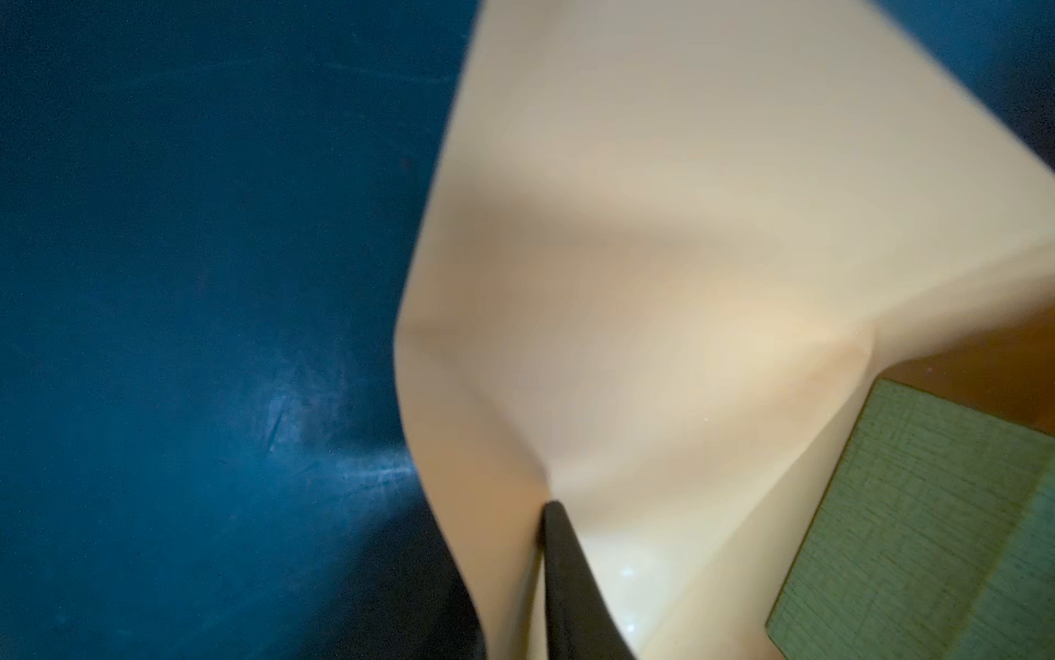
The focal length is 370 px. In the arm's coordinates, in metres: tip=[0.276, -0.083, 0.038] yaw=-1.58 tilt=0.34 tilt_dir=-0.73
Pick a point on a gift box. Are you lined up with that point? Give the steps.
Gift box: at (912, 531)
Spot straight below the gripper: (499, 465)
Gap right in the picture: about 0.144 m
Gap up in the picture: about -0.029 m
Picture right, in the arm's axes = (cos(yaw), sin(yaw)) = (cos(-1.58), sin(-1.58)) = (-0.009, -1.000)
Picture up, in the arm's axes = (-sin(yaw), cos(yaw)) = (1.000, -0.009)
Move = gap right * picture right + gap up * picture up = 0.144 * (-0.009, -1.000) + (-0.029) * (1.000, -0.009) = (-0.030, -0.144) m
Goal = tip + move = (0.276, -0.083) + (-0.030, -0.144) = (0.246, -0.227) m
Distance to move = sqrt((-0.030)^2 + (-0.144)^2) = 0.147 m
Lined up (within 0.02 m)? 0.147 >= 0.02, so no
